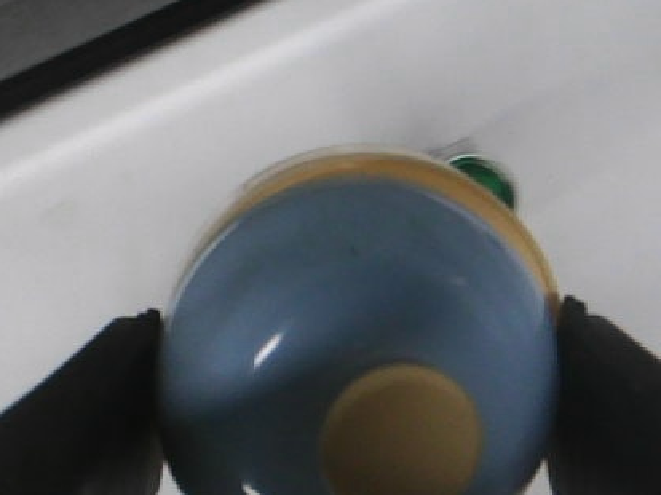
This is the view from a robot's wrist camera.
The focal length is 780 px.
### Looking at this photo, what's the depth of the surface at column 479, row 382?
9.6cm.

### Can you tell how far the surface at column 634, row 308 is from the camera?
28.2cm.

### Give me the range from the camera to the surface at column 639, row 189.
28.5cm.

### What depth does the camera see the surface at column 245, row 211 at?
10.5cm.

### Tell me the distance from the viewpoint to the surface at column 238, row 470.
9.6cm.

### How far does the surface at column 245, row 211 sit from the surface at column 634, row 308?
21.7cm.

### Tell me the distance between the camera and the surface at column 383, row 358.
9.3cm.

